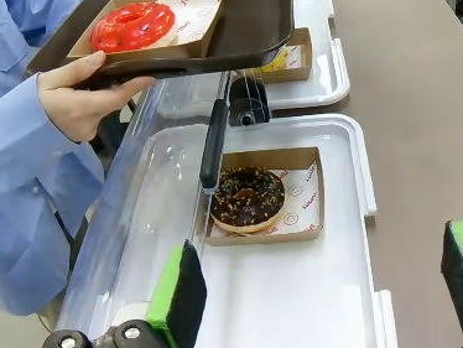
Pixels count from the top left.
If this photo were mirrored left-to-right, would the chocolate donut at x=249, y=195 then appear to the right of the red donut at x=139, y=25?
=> no
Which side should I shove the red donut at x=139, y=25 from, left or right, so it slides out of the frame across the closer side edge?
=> right
